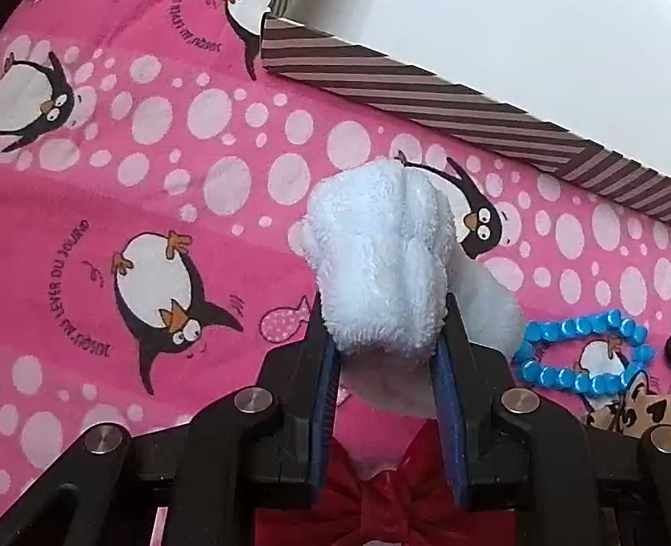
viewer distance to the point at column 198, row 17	20.4 cm
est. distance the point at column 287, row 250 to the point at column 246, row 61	9.0 cm
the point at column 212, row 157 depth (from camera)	19.3 cm
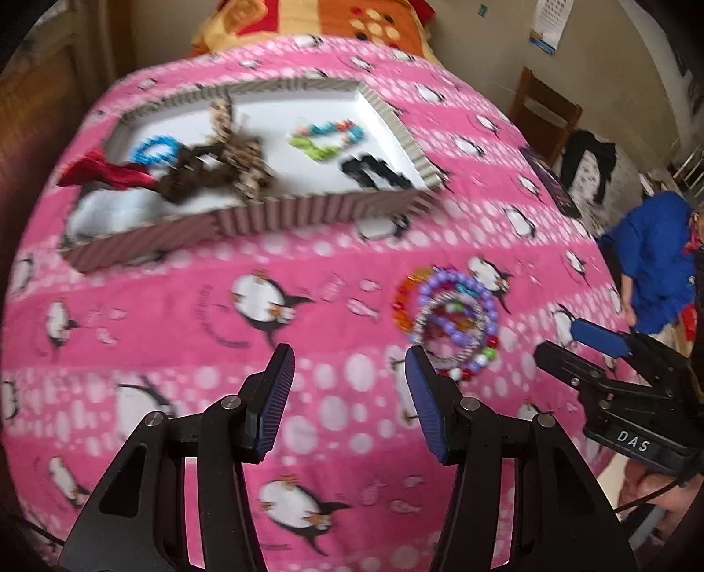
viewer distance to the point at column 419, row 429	15.6 cm
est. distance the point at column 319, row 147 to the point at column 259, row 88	13.7 cm
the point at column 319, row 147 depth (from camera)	25.1 cm
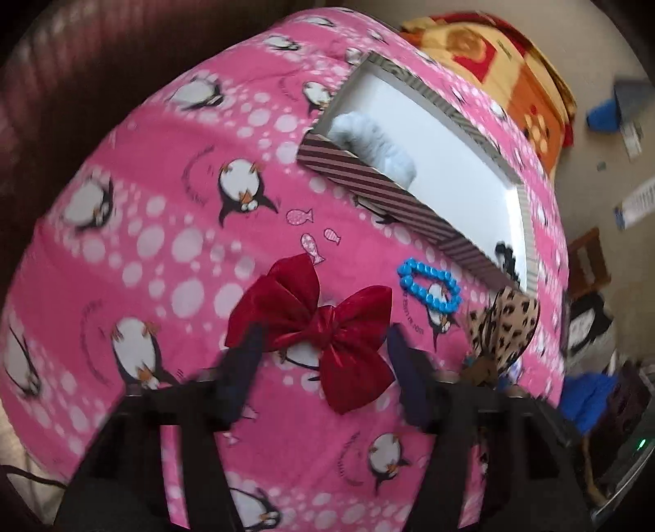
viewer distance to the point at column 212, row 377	7.5 cm
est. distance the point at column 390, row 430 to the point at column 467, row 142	39.3 cm
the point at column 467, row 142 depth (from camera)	31.0 cm
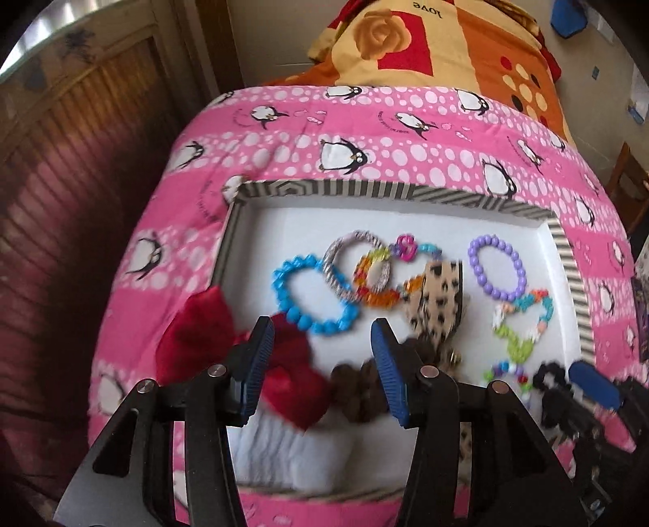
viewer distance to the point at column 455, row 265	14.0 cm
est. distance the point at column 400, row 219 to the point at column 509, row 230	12.9 cm
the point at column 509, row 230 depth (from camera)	20.9 cm
